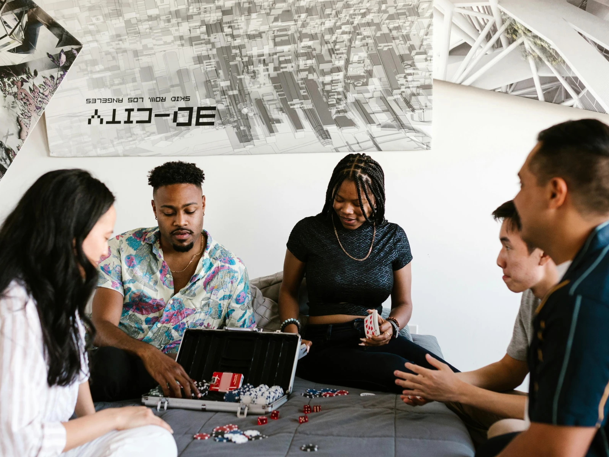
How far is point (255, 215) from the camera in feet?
10.2

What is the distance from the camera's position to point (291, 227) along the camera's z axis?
3.12m

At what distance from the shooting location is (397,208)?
303cm

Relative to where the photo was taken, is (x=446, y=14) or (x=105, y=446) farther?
(x=446, y=14)

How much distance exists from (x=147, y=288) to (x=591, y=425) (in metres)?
1.76

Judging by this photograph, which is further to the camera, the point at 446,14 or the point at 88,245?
the point at 446,14

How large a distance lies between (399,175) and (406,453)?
153 cm

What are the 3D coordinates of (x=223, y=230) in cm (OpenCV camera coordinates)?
(-38, 1, 314)

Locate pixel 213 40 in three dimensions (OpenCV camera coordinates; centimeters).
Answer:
(-40, -83, 302)

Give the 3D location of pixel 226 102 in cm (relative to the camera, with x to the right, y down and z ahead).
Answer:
(-35, -56, 304)

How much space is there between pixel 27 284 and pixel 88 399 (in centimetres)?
52

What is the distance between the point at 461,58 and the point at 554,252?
1.84 metres

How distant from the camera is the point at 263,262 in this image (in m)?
3.15

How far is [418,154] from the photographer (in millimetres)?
2982

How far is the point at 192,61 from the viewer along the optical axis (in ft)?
10.00

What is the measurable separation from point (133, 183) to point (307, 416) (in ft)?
5.32

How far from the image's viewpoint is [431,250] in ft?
9.88

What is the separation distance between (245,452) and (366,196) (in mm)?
1257

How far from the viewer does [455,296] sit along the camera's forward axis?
3.00m

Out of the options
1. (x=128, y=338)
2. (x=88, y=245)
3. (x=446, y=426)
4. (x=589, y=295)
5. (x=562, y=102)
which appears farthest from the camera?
(x=562, y=102)

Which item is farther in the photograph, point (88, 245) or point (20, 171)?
point (20, 171)

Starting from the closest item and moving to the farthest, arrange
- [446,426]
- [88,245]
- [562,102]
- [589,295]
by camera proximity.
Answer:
[589,295]
[88,245]
[446,426]
[562,102]

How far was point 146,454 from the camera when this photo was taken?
5.09ft
